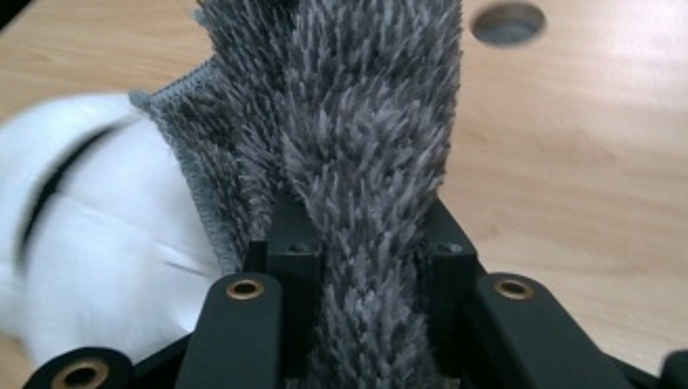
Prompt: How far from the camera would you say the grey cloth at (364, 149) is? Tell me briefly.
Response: The grey cloth at (364, 149) lies at roughly 0.079 metres from the camera.

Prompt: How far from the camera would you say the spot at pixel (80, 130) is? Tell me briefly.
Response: The spot at pixel (80, 130) lies at roughly 0.216 metres from the camera.

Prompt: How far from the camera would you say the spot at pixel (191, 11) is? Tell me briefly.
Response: The spot at pixel (191, 11) lies at roughly 0.436 metres from the camera.

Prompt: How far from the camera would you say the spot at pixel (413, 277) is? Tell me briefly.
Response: The spot at pixel (413, 277) lies at roughly 0.078 metres from the camera.

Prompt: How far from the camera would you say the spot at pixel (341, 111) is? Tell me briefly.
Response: The spot at pixel (341, 111) lies at roughly 0.080 metres from the camera.

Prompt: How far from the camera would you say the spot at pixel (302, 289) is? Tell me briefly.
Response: The spot at pixel (302, 289) lies at roughly 0.076 metres from the camera.

